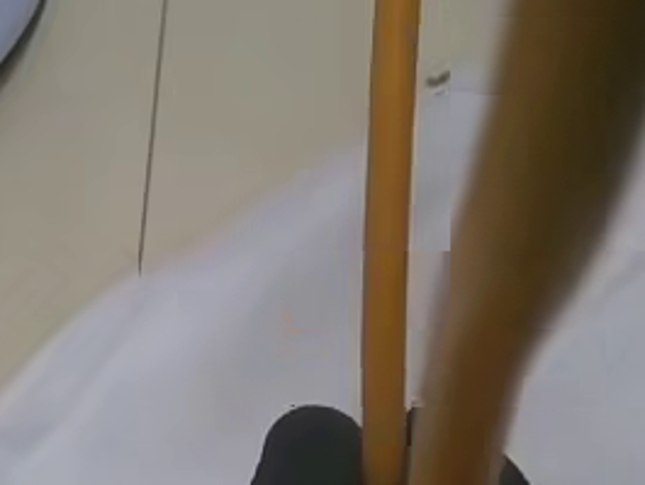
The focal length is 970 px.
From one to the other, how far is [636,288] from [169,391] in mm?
140

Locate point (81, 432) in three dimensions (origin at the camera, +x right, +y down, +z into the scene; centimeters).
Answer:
(-7.8, 6.1, 30.1)

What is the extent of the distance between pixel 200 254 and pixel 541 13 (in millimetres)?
259

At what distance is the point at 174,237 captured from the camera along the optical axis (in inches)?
13.53

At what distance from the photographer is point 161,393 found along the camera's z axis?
29.5 cm

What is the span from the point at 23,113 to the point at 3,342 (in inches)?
4.36

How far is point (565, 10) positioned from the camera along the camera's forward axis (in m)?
0.074

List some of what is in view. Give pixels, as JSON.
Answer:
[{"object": "yellow wire", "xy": [393, 149]}]

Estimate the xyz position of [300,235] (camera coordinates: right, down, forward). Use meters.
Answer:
(-0.007, -0.001, 0.308)

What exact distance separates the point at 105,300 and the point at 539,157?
27.9 cm

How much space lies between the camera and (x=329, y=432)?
0.263ft

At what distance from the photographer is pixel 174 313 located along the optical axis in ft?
1.022

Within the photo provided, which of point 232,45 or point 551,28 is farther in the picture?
point 232,45

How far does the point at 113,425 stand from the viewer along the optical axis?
29.7 cm

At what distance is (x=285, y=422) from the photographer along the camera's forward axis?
0.083m

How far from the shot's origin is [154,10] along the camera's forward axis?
413mm
